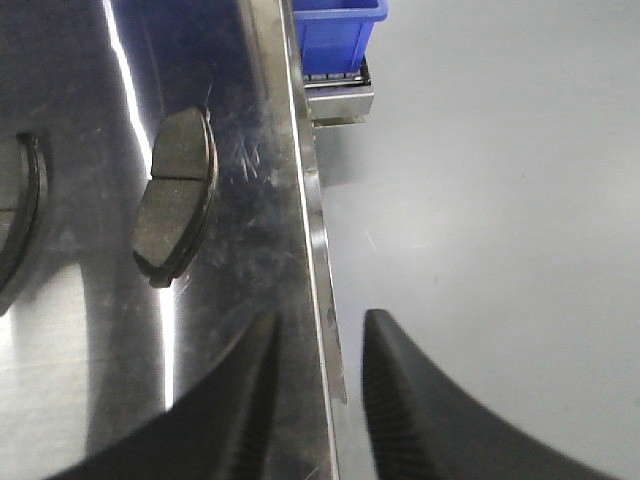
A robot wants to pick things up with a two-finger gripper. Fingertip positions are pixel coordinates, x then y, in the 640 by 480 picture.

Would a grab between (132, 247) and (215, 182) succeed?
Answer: No

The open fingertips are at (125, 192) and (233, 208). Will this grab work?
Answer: Yes

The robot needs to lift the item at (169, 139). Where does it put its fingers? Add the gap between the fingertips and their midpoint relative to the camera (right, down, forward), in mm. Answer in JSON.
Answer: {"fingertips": [[136, 181], [232, 189]], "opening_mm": 57, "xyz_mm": [-77, -22, 281]}

